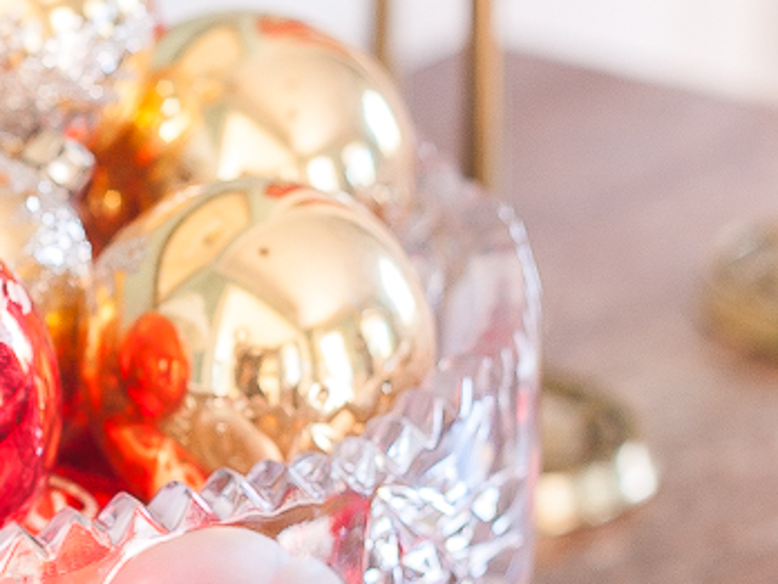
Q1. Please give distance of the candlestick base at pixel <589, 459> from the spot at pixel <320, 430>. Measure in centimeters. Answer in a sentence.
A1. The spot at pixel <320, 430> lies at a distance from the candlestick base at pixel <589, 459> of about 20 cm.

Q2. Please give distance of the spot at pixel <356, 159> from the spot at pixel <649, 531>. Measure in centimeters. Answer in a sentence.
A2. The spot at pixel <649, 531> lies at a distance from the spot at pixel <356, 159> of about 16 cm.

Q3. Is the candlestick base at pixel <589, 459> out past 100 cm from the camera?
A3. no

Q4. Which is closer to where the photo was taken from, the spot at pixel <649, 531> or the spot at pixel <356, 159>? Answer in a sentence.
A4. Between the spot at pixel <649, 531> and the spot at pixel <356, 159>, the one more in the foreground is the spot at pixel <356, 159>.

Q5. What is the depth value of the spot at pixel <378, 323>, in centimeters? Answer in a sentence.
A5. The distance from the camera to the spot at pixel <378, 323> is 61 cm.

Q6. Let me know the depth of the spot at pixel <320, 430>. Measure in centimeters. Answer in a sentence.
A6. The camera is separated from the spot at pixel <320, 430> by 60 cm.

